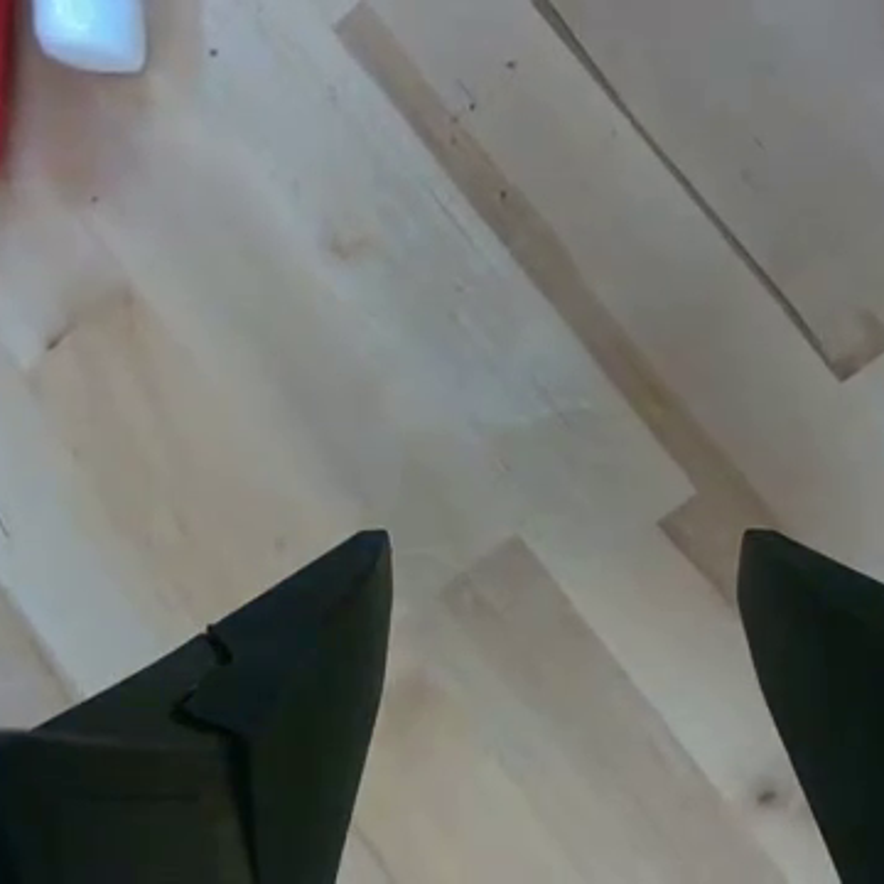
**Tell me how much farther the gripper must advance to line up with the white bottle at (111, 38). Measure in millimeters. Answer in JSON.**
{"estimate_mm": 129}

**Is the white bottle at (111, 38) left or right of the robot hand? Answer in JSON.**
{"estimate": "left"}

